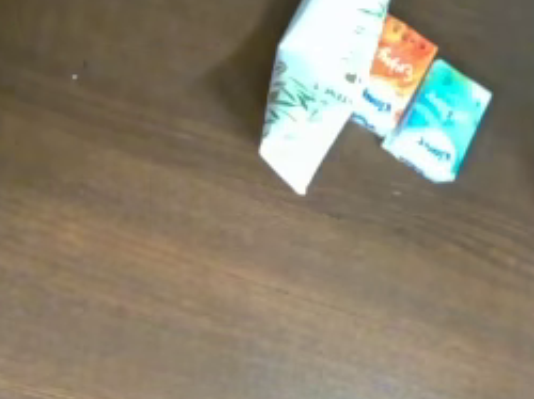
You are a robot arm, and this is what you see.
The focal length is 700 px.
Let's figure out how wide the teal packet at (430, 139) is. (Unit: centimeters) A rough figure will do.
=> 5 cm.
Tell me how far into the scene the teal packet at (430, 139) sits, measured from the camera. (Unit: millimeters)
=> 488 mm.
